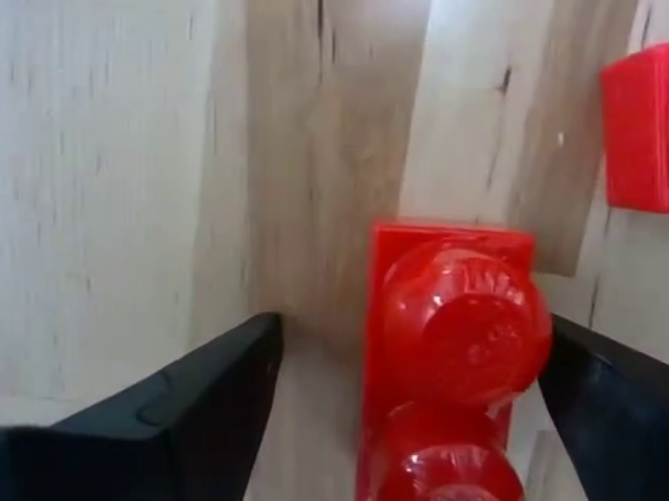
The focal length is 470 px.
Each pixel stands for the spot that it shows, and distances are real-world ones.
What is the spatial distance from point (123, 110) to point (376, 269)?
2.36 inches

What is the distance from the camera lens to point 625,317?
0.333 feet

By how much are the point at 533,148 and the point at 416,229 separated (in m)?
0.03

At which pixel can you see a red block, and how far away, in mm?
[456,351], 70 mm

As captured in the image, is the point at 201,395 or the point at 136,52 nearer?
the point at 201,395

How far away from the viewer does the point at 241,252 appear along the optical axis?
0.10 m

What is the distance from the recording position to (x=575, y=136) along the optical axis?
0.309 ft

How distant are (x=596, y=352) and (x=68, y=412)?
114mm

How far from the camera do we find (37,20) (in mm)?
94

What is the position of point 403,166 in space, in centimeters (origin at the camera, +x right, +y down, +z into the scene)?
(1.4, -1.8, 9.7)

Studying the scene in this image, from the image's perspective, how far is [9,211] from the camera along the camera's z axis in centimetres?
10.1

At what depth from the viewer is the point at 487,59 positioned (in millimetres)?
92

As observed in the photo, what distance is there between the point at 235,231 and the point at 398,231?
0.04 m

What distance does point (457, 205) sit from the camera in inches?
3.85

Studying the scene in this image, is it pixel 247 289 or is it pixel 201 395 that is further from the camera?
pixel 247 289

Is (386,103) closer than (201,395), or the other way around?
(201,395)

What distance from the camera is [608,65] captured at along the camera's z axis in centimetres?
9.1

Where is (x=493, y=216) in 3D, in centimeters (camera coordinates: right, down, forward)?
(3.4, -0.7, 9.8)
